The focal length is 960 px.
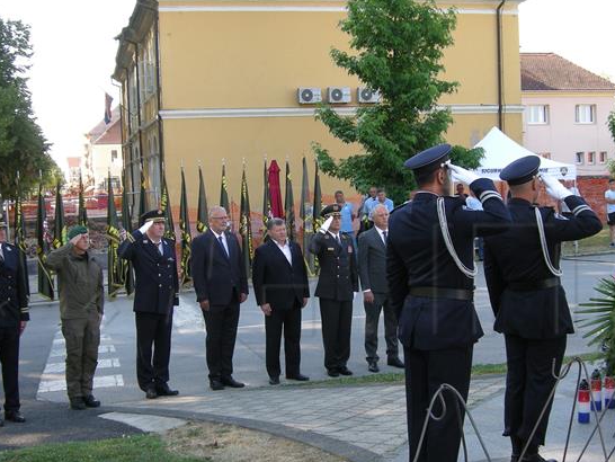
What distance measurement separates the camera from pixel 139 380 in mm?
10689

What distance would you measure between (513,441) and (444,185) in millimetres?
1910

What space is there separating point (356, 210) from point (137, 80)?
1408 centimetres

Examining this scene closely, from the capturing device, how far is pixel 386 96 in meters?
24.6

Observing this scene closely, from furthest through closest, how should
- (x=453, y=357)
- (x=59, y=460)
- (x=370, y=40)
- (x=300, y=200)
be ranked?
1. (x=300, y=200)
2. (x=370, y=40)
3. (x=59, y=460)
4. (x=453, y=357)

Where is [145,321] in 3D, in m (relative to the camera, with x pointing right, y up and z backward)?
(-1.78, -1.00, -10.63)

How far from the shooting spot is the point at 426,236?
551cm

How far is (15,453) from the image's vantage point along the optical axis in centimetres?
752

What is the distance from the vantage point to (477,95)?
3334 cm

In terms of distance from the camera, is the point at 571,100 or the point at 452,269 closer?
the point at 452,269

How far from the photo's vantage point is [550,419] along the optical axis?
7.63 metres

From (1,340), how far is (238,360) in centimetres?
388

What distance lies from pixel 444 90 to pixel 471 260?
1995cm

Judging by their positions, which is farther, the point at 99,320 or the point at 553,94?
the point at 553,94

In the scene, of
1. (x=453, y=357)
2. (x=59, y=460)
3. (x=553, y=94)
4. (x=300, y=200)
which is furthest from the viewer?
(x=553, y=94)

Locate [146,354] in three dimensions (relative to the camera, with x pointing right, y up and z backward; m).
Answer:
(-1.77, -1.36, -10.64)

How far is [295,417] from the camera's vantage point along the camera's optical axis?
8515mm

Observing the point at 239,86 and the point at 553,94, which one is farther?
the point at 553,94

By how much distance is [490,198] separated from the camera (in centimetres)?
563

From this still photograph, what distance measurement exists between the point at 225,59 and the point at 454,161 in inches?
391

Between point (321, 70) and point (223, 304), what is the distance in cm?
2195

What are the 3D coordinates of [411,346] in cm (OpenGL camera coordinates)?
(61, -67, -555)

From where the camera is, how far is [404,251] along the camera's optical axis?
18.5ft
